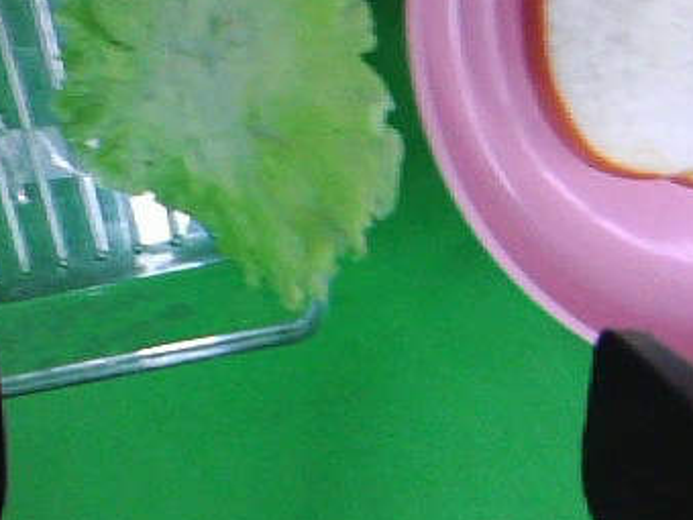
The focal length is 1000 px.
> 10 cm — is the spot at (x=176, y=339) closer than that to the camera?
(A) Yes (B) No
(B)
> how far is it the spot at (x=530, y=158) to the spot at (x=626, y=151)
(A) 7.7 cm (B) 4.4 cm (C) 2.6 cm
(C)
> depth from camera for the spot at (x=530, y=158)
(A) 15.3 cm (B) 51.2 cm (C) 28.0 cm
(C)
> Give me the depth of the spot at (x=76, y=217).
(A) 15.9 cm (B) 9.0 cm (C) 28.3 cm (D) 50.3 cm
(C)
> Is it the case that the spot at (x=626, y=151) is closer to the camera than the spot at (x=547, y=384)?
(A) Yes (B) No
(A)
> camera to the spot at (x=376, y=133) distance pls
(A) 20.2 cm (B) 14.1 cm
(A)
